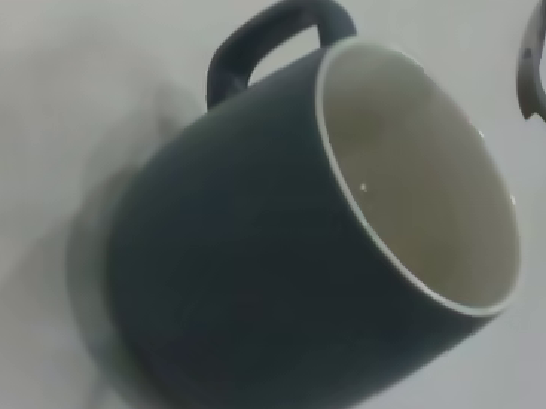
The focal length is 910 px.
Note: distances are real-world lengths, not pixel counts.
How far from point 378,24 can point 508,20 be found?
167 mm

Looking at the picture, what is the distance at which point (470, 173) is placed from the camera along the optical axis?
0.251 m

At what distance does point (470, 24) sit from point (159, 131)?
0.949 feet

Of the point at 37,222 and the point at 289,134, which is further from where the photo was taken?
the point at 37,222

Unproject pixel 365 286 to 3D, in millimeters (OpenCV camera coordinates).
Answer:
(21, 18, 203)

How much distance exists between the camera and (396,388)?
12.95 inches

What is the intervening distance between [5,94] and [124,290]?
2.71 inches

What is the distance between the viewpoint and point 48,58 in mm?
289

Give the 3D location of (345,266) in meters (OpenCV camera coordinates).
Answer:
(0.016, 0.014, 0.203)

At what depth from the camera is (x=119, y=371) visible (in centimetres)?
25.0

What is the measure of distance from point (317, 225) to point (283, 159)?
0.056 feet

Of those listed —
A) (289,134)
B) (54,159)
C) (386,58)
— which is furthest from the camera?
(54,159)

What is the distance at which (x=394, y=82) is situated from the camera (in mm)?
243

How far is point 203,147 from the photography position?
0.766 ft

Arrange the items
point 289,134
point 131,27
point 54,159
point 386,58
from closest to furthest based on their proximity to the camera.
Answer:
point 289,134 < point 386,58 < point 54,159 < point 131,27

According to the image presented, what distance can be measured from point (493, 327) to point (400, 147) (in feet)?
0.542

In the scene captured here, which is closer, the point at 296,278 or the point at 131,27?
the point at 296,278

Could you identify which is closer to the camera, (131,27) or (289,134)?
(289,134)

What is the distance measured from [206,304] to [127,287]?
0.030 metres

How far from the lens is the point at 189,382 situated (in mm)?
248

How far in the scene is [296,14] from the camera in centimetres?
26.2

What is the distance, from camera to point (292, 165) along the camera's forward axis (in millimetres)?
204

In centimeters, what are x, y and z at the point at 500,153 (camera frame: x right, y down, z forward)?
(12.2, -2.7, 48.2)
